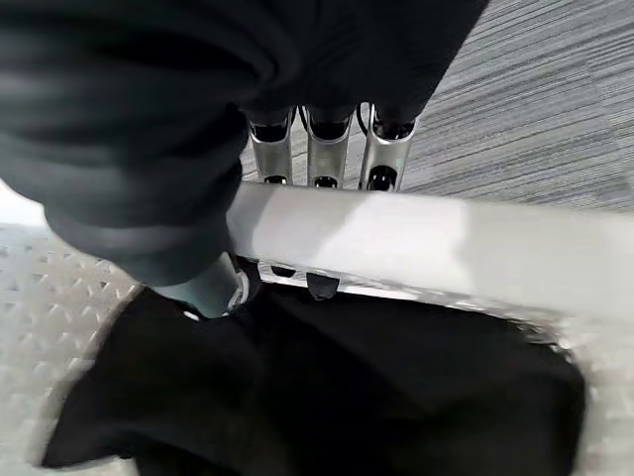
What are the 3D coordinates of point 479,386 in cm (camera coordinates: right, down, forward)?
(7.4, 5.5, 13.0)

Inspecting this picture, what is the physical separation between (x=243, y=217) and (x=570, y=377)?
13.4 cm

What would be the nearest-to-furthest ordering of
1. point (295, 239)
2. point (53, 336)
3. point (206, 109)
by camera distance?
point (206, 109) < point (295, 239) < point (53, 336)

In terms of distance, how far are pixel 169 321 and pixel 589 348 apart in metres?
0.183

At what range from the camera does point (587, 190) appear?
0.418 metres

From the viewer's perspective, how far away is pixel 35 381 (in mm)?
162

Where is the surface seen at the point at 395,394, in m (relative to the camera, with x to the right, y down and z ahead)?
(0.044, 0.065, 0.145)

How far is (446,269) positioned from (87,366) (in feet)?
0.573

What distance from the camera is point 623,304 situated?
65 mm

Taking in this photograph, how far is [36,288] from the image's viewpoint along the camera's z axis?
167 mm

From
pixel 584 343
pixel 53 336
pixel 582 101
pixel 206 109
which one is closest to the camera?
pixel 206 109

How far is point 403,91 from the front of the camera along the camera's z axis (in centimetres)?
7.1

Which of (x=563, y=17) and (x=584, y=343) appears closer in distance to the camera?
(x=584, y=343)

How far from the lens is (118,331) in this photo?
157mm

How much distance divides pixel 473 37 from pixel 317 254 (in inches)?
22.36

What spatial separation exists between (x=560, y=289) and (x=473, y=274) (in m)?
0.017

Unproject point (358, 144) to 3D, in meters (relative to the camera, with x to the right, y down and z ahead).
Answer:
(0.102, -0.194, 0.554)

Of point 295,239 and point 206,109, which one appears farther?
point 295,239

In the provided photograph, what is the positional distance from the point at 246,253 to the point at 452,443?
11.5cm

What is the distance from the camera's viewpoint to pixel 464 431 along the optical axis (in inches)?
4.96

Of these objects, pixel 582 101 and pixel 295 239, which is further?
pixel 582 101

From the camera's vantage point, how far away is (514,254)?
7.2 cm

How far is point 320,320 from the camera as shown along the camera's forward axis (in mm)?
171
